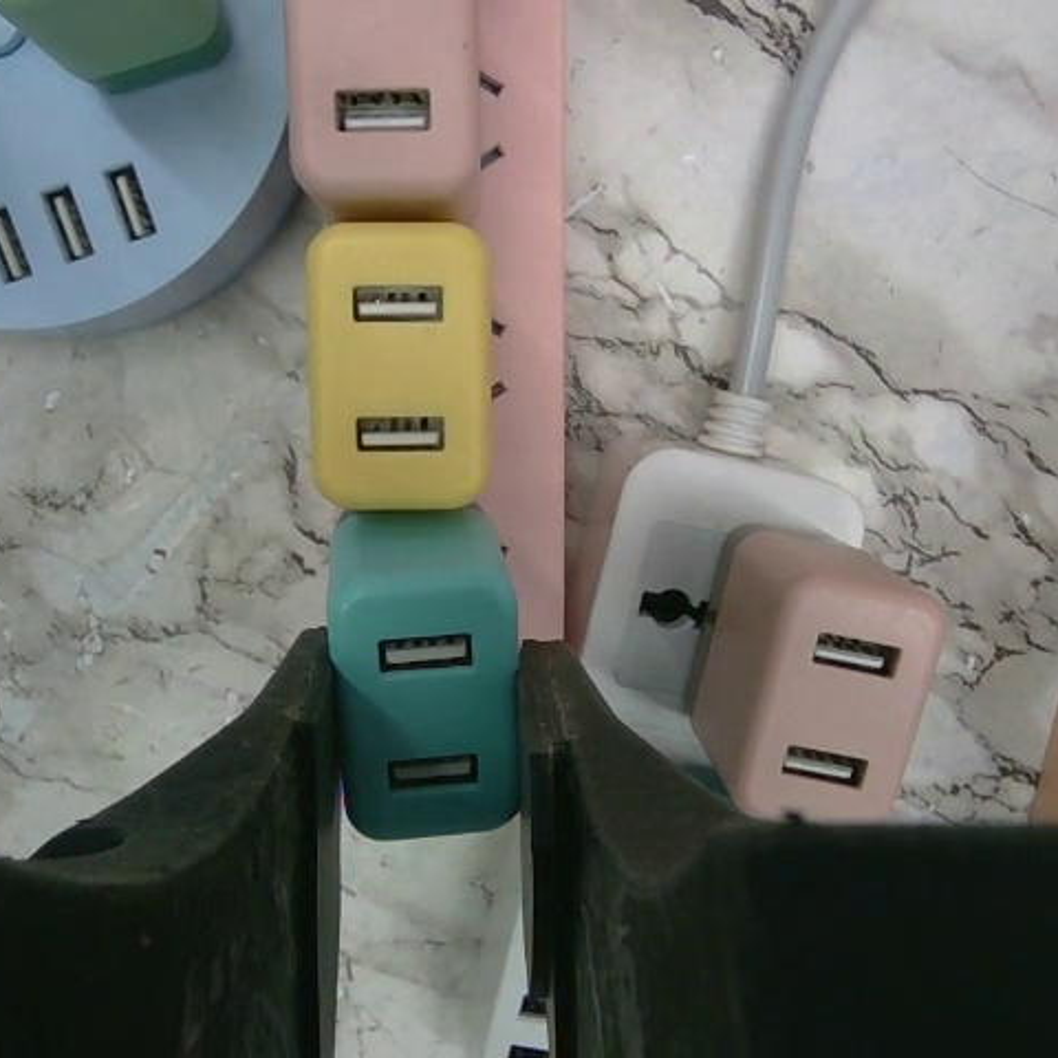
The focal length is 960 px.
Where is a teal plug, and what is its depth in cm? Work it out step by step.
Location: (419, 600)
Edges: (417, 515), (434, 834)
Size in the image = √((434 - 417)² + (834 - 515)²) = 319 px
Physical size ≈ 4.5 cm
Distance from the camera = focal length · physical size / size in the image = 960 · 4.5 / 319 = 13.5 cm
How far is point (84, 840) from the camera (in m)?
0.071
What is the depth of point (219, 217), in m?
0.170
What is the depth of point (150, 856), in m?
0.068
